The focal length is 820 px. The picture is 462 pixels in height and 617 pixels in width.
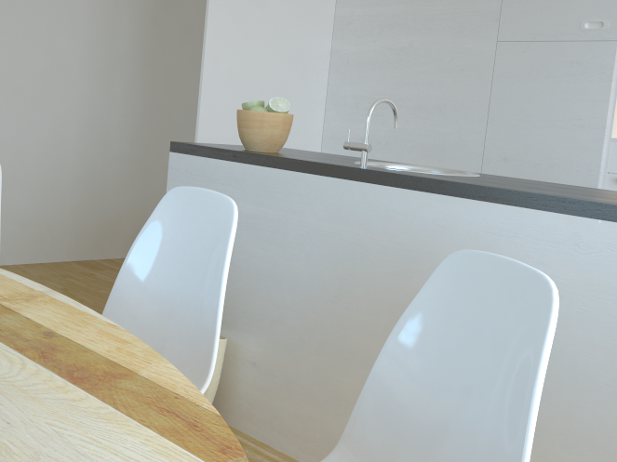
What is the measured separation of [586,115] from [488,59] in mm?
597

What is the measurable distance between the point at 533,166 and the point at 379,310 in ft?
6.31

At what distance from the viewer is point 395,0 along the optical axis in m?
4.56

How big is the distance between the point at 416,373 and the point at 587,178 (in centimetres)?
276

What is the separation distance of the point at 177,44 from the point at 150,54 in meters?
0.24

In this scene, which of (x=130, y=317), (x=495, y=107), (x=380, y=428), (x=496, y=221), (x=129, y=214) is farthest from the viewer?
(x=129, y=214)

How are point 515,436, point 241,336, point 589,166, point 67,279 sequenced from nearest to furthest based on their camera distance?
point 515,436, point 241,336, point 589,166, point 67,279

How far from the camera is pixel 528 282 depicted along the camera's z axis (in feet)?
3.98

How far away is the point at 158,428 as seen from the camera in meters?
0.91

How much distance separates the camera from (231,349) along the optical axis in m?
2.86

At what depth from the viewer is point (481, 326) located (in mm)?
1282

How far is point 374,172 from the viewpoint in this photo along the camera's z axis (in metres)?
2.40

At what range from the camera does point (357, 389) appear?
2.47m

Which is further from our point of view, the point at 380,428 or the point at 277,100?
the point at 277,100

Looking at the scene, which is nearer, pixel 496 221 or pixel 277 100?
pixel 496 221

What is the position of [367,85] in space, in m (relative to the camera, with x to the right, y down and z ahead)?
(0.33, -0.83, 4.71)

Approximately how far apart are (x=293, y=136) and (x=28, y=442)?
13.2ft

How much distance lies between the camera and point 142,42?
5.50 metres

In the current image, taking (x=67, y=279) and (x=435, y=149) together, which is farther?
(x=67, y=279)

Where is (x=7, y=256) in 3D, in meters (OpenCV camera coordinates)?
(-1.88, 0.16, 5.05)

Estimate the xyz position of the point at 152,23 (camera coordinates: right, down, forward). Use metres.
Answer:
(-1.07, -1.42, 5.53)

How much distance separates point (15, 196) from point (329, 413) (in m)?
3.19

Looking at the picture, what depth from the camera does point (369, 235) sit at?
242cm
